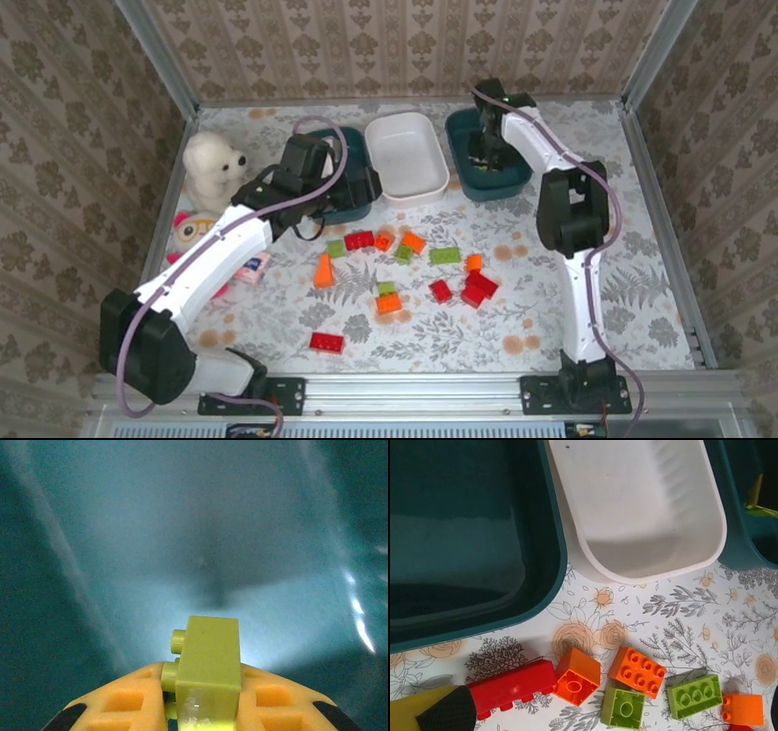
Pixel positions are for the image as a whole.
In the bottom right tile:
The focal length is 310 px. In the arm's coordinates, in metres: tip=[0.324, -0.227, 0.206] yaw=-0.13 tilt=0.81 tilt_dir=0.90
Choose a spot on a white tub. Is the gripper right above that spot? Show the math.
White tub: at (630, 483)
Where the gripper would land: (520, 673)
Gap right in the picture ~ 0.113 m
Gap up in the picture ~ 0.197 m
Picture right, in the arm's axes = (cos(yaw), sin(yaw)) = (cos(-0.13), sin(-0.13)) = (0.992, -0.130)
Picture up, in the arm's axes = (-sin(yaw), cos(yaw)) = (0.130, 0.992)
Move = gap right * picture right + gap up * picture up = 0.113 * (0.992, -0.130) + 0.197 * (0.130, 0.992) = (0.138, 0.181) m
Goal = tip + move = (0.324, -0.227) + (0.138, 0.181) = (0.462, -0.046) m
Length of the move = sqrt(0.138**2 + 0.181**2) = 0.228 m
Lined up (within 0.02 m)? 0.228 >= 0.02, so no
